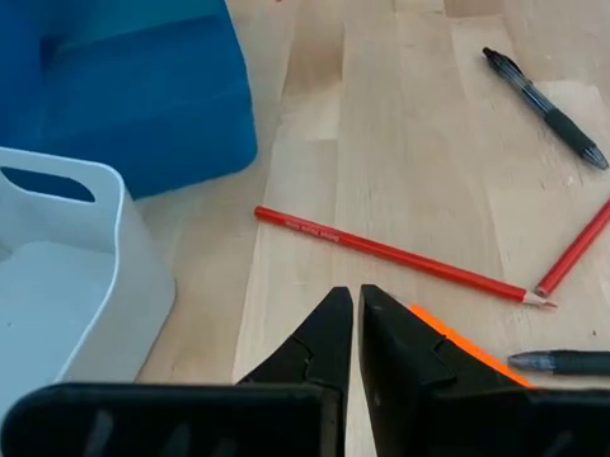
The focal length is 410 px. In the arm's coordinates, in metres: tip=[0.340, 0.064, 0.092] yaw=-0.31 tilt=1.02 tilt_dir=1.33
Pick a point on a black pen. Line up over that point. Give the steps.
Black pen: pixel (575, 139)
Going straight down, the gripper lands at: (364, 409)
Offset right in the picture ≈ 0.147 m
Offset up in the picture ≈ 0.157 m
Picture right, in the arm's axes = (cos(yaw), sin(yaw)) = (cos(-0.31), sin(-0.31)) = (0.952, -0.305)
Picture up, in the arm's axes = (-sin(yaw), cos(yaw)) = (0.305, 0.952)
Move = offset right × picture right + offset up × picture up = 0.147 × (0.952, -0.305) + 0.157 × (0.305, 0.952) = (0.188, 0.105) m
New position = tip + move = (0.340, 0.064) + (0.188, 0.105) = (0.528, 0.169) m
Length of the move = √(0.188² + 0.105²) = 0.215 m
Lined up already (within 0.02 m)? 0.215 ≥ 0.02, so no
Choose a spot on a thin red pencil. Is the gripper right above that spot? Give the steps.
Thin red pencil: pixel (555, 274)
Going straight down, the gripper lands at: (364, 409)
Offset right in the picture ≈ 0.104 m
Offset up in the picture ≈ 0.062 m
Picture right, in the arm's axes = (cos(yaw), sin(yaw)) = (cos(-0.31), sin(-0.31)) = (0.952, -0.305)
Picture up, in the arm's axes = (-sin(yaw), cos(yaw)) = (0.305, 0.952)
Move = offset right × picture right + offset up × picture up = 0.104 × (0.952, -0.305) + 0.062 × (0.305, 0.952) = (0.118, 0.027) m
New position = tip + move = (0.340, 0.064) + (0.118, 0.027) = (0.458, 0.091) m
Length of the move = √(0.118² + 0.027²) = 0.121 m
Lined up (within 0.02 m)? 0.121 ≥ 0.02, so no
